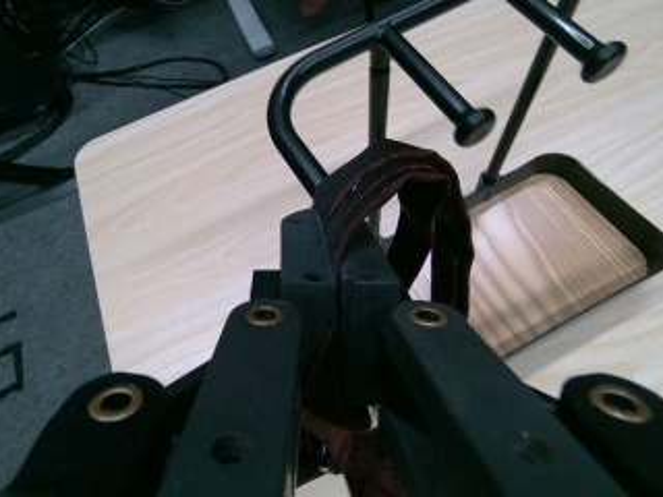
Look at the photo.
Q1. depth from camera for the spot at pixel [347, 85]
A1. approx. 40.5 centimetres

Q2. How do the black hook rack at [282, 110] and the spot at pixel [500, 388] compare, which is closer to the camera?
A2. the spot at pixel [500, 388]

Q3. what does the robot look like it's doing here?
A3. It seems to be hanging a dark fabric strap on a black rack, or taking it off.

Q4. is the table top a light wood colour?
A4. Yes, light wood grain.

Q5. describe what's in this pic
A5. A black gripper pinches a dark reddish fabric loop next to a black metal rack with pegs and a wood-lined base, on a light wood table above a grey carpet with some cables.

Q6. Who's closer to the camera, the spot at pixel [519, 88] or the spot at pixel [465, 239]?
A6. the spot at pixel [465, 239]

